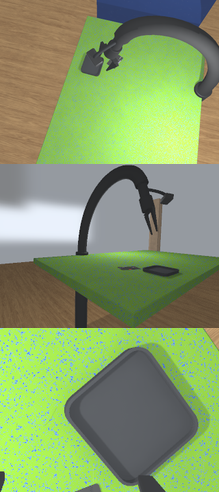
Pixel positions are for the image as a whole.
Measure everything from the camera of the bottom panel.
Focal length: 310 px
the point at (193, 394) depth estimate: 0.340 m
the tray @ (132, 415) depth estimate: 0.321 m
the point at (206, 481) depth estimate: 0.361 m
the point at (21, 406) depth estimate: 0.290 m
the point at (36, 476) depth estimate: 0.305 m
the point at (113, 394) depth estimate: 0.311 m
